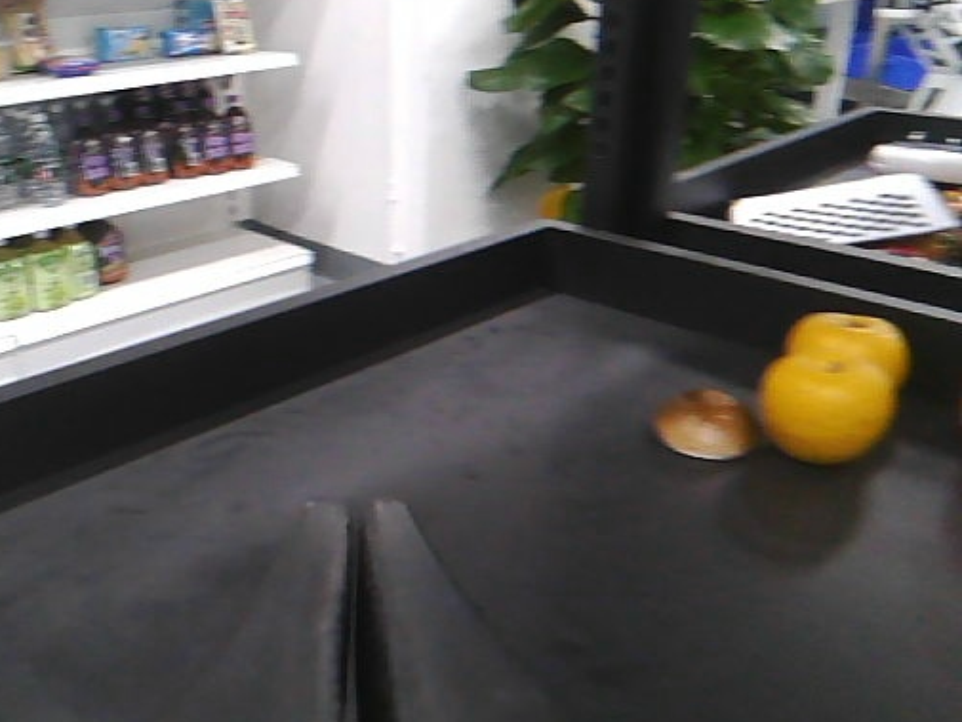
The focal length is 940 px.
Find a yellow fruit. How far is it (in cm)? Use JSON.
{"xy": [823, 406], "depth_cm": 64.3}
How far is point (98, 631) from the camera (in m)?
0.523
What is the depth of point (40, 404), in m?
0.669
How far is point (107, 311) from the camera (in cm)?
227.3
